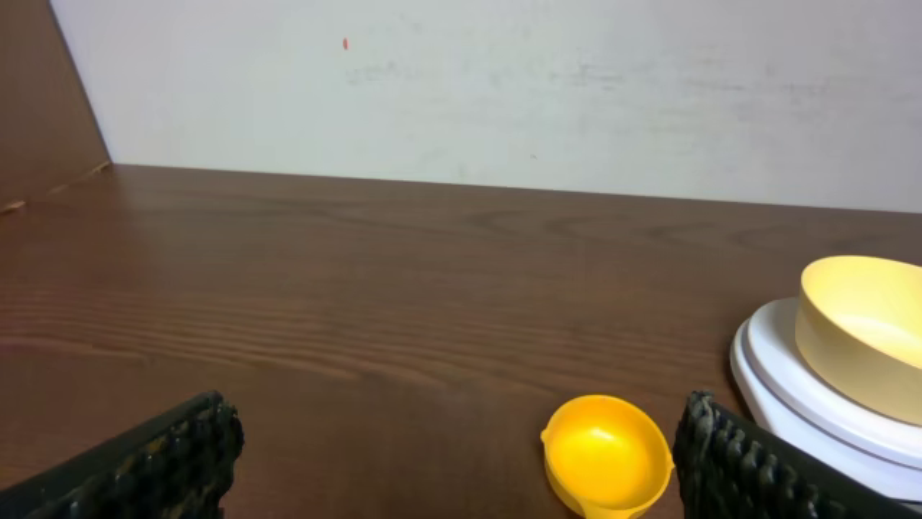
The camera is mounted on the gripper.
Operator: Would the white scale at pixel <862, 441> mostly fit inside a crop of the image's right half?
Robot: yes
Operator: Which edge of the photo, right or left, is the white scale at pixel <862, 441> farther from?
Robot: left
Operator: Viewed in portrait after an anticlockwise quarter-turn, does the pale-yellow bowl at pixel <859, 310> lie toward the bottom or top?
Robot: top
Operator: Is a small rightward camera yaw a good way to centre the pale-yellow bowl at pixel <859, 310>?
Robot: yes
